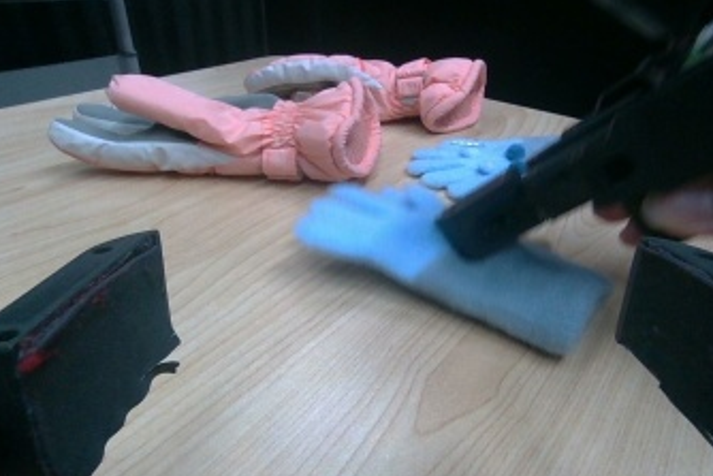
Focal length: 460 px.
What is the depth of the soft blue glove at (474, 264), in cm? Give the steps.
Real size ≈ 12.7 cm
Edge pixels: (323, 198), (591, 316)
Size in pixels = √((591 − 323)² + (316 − 198)²) = 293 px
Distance from the camera = focal length × real size ÷ size in pixels = 460 × 12.7 ÷ 293 = 19.9 cm
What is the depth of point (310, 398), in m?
0.156
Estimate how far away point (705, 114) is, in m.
0.130
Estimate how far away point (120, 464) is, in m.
0.134
